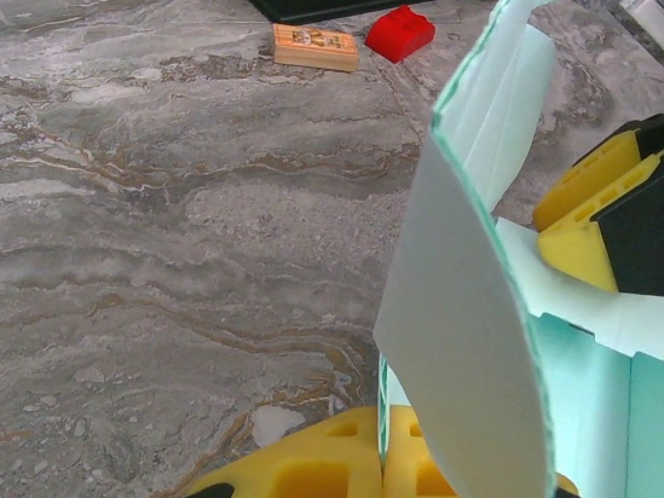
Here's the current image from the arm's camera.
Q: To have a horizontal scan of the image reach the red block seen at <400, 30> before the small wooden block seen at <299, 46>, should it begin at the right or left edge?
A: Right.
Q: Would cropping away the left half of this picture keep the part of the paper box seen at <573, 348> in view?
A: Yes.
Q: Turning the picture a quarter turn counterclockwise, is the small wooden block seen at <299, 46> then above or below the red block seen at <400, 30>?
A: Below.
